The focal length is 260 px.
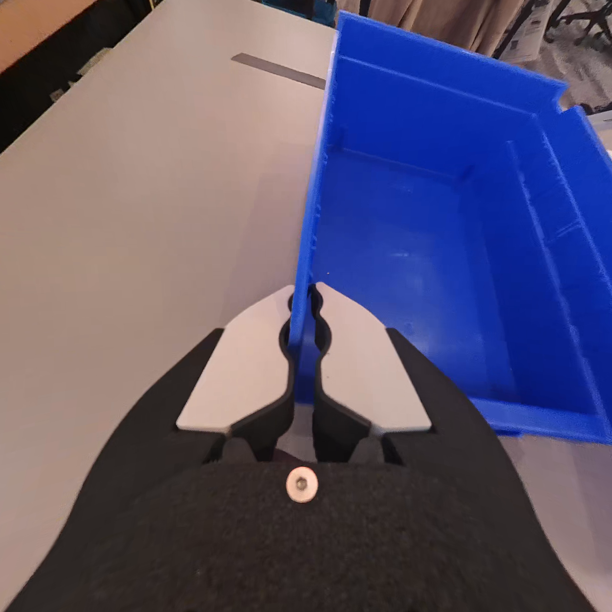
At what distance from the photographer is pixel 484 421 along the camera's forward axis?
0.210 feet

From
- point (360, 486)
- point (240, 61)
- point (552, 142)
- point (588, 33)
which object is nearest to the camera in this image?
point (360, 486)

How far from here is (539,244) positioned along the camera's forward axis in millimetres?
212

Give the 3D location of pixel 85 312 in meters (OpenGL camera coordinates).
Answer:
(-0.152, -0.005, -0.177)

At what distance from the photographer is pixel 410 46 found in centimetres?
21.7

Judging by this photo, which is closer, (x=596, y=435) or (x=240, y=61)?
(x=596, y=435)

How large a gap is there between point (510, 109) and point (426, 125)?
0.237 feet

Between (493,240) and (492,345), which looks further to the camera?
(493,240)

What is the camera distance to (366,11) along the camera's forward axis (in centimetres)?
132.5

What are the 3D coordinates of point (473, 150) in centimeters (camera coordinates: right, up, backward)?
(18.3, 16.9, -28.0)

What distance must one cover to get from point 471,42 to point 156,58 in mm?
1599

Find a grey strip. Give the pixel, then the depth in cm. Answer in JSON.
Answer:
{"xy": [278, 71], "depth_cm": 33.8}

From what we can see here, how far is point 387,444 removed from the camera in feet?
0.20

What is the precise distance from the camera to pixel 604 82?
2.57 metres

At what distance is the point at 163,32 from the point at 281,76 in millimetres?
158

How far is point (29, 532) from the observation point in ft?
0.43

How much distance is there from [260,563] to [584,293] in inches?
9.72

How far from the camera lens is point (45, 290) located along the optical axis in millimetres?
178
